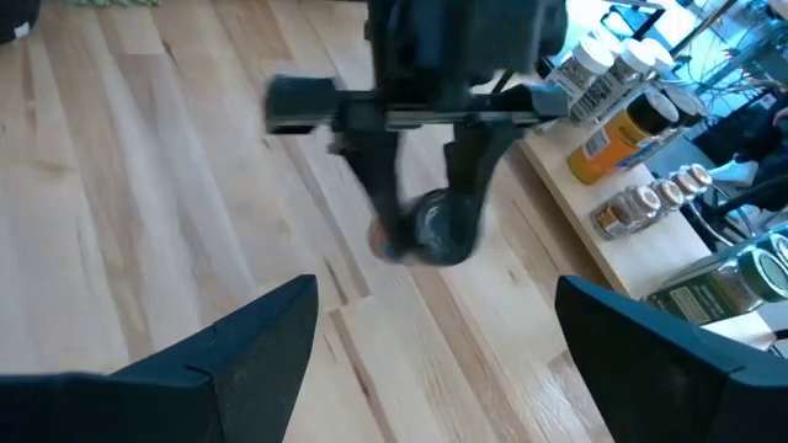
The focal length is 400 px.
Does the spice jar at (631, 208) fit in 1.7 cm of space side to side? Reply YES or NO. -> NO
